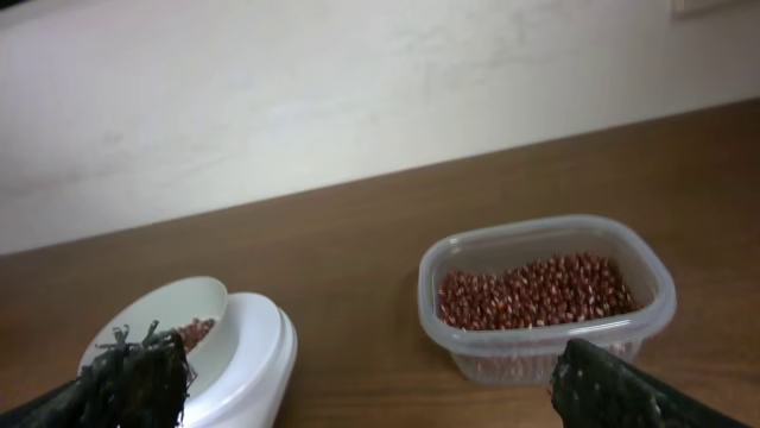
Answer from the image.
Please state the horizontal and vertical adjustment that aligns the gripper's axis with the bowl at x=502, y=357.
That's 7.7 centimeters to the right and 10.8 centimeters down.

